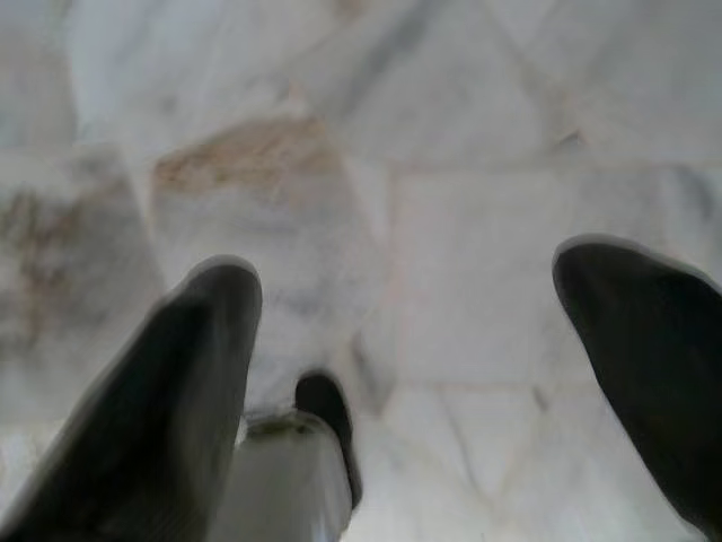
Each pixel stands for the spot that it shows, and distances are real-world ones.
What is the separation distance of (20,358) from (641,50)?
3.809ft

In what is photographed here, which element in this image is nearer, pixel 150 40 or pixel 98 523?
pixel 98 523

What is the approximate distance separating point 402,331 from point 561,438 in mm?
268

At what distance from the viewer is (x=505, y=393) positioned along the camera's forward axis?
65.0cm

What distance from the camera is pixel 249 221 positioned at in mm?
703

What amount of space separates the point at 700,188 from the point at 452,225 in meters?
0.39

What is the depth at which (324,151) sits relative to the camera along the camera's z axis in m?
0.71

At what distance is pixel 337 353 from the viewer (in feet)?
2.20

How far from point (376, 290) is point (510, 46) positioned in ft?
1.50

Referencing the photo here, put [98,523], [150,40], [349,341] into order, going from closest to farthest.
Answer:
[98,523], [349,341], [150,40]

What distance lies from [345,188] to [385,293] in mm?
172

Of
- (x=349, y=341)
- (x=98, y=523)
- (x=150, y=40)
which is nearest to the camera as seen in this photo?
(x=98, y=523)

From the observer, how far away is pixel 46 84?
0.80 meters

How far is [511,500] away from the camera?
0.64m

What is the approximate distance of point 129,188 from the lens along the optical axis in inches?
28.65

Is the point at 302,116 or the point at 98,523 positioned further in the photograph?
the point at 302,116

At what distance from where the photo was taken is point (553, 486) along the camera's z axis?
63.6cm

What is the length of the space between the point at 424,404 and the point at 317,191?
355mm

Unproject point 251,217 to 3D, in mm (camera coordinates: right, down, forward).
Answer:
(-171, -80, 704)

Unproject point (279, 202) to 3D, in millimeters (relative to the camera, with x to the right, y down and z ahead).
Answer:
(-127, -103, 703)

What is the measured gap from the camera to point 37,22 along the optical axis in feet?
2.76

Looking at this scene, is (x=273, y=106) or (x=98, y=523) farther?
(x=273, y=106)

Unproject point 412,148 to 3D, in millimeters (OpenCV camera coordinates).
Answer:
(78, -185, 698)
